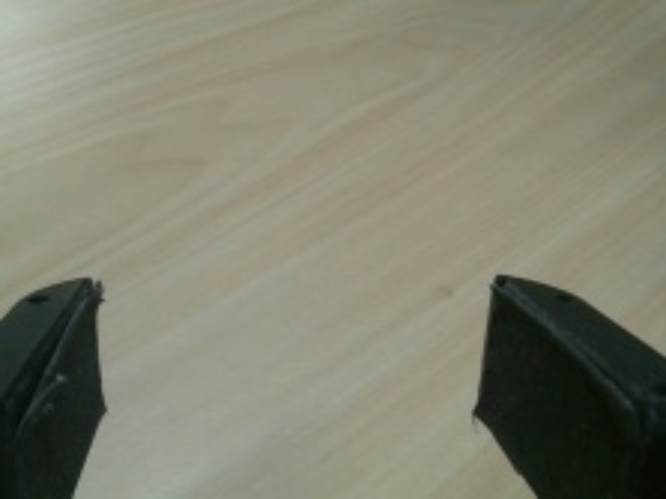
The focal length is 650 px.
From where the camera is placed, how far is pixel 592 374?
79 millimetres

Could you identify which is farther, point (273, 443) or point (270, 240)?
point (270, 240)

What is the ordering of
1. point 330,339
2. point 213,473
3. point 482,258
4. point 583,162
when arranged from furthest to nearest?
point 583,162 > point 482,258 > point 330,339 > point 213,473

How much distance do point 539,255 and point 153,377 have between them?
14.6cm

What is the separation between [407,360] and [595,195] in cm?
11.9

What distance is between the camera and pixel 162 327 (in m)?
0.188

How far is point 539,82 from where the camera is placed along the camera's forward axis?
311mm

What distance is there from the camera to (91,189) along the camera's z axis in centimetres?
21.0

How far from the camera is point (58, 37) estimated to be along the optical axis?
24.8cm

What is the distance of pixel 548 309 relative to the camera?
9.2 centimetres

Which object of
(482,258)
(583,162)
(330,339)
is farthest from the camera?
(583,162)

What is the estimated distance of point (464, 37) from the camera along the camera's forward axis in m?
0.317

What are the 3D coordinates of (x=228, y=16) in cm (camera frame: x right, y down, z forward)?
(-4.6, -10.1, 28.2)

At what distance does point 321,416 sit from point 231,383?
27 millimetres

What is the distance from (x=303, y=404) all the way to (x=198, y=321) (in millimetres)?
40

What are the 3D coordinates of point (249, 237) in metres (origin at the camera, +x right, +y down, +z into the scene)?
(-0.029, -0.004, 0.217)

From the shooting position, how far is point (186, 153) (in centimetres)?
23.1

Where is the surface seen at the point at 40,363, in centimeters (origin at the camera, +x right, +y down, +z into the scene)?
(-3.5, 1.4, 7.3)

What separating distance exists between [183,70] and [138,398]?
14.0 centimetres

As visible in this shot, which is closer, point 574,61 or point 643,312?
point 643,312

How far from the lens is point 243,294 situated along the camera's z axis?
0.203 m

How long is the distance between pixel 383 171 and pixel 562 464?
0.582ft

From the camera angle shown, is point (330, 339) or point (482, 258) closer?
point (330, 339)
